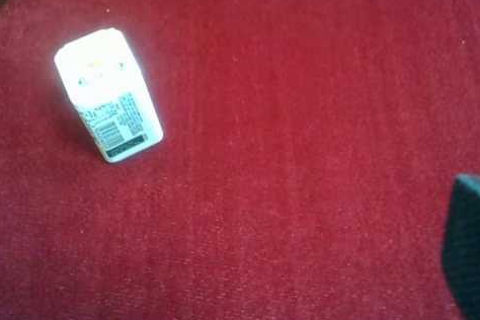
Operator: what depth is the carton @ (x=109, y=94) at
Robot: 14 inches
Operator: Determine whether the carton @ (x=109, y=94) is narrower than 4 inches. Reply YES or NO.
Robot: YES
